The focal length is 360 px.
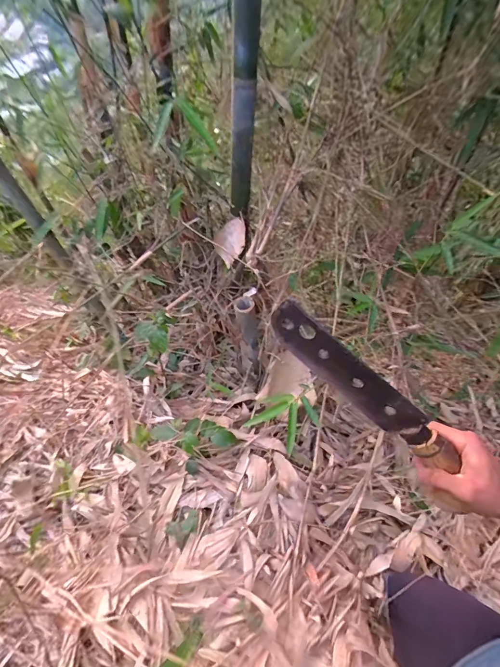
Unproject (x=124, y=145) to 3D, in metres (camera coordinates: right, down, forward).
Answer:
(-0.662, -0.989, 1.915)

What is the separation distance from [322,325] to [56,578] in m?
1.265

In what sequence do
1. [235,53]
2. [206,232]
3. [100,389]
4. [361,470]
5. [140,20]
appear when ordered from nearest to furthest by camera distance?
[235,53]
[361,470]
[206,232]
[100,389]
[140,20]

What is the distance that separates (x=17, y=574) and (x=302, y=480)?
96.6 cm

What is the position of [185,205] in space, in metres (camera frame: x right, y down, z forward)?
(-0.271, -0.535, 1.520)

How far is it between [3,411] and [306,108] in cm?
174.5

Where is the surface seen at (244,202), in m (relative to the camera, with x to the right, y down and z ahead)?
(-0.022, -0.560, 1.555)

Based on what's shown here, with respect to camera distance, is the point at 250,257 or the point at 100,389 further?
the point at 100,389

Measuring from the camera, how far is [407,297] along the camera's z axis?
1.878 meters

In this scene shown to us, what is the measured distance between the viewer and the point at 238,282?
1640 millimetres

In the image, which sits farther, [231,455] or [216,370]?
[216,370]

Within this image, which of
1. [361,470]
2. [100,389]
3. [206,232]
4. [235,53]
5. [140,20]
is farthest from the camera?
[140,20]

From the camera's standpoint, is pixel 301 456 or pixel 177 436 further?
pixel 301 456

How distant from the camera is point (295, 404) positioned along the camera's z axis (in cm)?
111.7

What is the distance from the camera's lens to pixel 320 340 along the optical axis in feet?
1.310

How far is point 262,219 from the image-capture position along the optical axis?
1.557 metres

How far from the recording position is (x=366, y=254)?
1611mm

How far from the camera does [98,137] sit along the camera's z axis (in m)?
2.226

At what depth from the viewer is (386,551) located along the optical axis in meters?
1.227

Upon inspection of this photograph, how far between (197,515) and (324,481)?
0.469 meters

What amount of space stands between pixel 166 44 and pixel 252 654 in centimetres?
287.4

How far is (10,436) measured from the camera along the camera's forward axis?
4.825 feet

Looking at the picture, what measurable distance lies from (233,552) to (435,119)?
2667 mm
